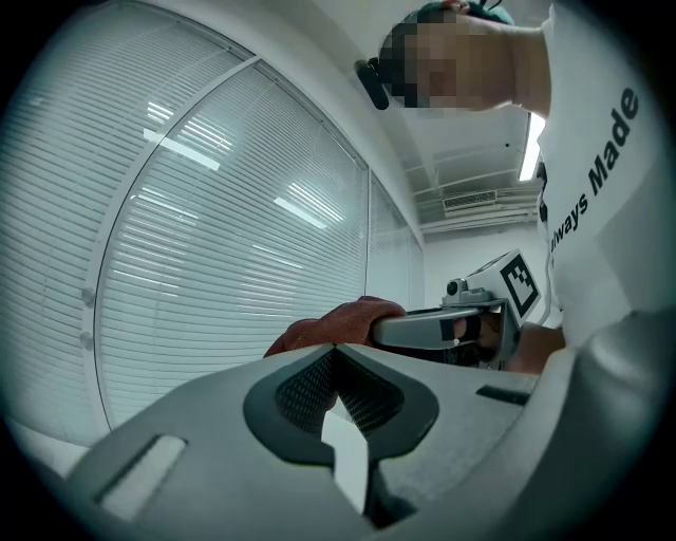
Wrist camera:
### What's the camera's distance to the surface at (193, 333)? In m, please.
0.28

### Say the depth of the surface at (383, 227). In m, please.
1.13

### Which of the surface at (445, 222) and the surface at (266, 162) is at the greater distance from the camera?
surface at (445, 222)

